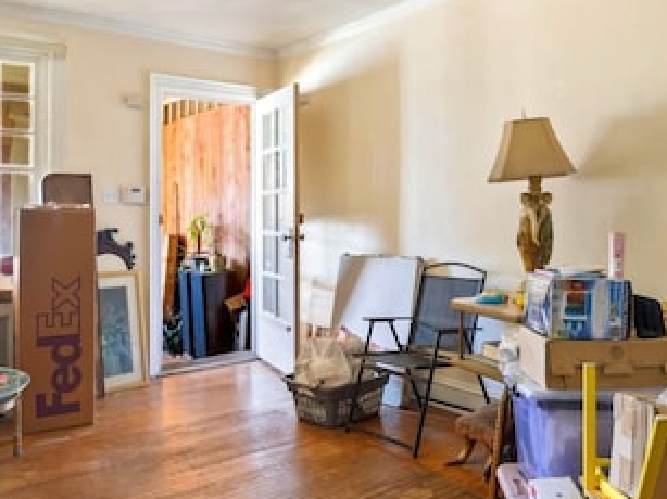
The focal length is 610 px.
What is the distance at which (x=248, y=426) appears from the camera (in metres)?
3.50

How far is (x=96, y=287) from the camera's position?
12.7 ft

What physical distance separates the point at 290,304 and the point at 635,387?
2849 millimetres

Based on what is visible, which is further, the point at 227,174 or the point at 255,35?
the point at 227,174

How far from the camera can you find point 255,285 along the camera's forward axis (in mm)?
5051

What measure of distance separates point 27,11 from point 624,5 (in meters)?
3.58

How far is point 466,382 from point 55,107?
10.3ft

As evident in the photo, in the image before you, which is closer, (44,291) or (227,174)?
(44,291)

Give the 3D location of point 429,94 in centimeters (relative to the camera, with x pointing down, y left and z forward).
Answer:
(-97, -60, 368)

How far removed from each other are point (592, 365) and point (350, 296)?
245 cm

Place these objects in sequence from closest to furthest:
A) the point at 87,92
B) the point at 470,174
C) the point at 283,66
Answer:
the point at 470,174
the point at 87,92
the point at 283,66

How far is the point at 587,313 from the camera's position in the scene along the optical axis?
1.86 meters

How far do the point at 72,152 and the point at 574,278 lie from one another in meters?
3.46

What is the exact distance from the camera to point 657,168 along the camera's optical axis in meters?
2.54

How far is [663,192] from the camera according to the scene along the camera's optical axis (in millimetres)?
2522

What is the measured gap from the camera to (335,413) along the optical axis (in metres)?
3.40

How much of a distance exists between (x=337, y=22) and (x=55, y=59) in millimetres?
1898

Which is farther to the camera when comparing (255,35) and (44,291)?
(255,35)

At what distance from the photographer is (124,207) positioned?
14.4 ft

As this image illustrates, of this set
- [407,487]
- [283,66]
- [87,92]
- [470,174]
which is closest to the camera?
[407,487]

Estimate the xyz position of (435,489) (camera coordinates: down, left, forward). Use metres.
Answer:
(1.01, -0.45, 2.69)

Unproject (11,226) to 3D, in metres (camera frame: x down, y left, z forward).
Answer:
(-0.16, 2.03, 4.06)

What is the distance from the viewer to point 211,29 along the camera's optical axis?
4401mm
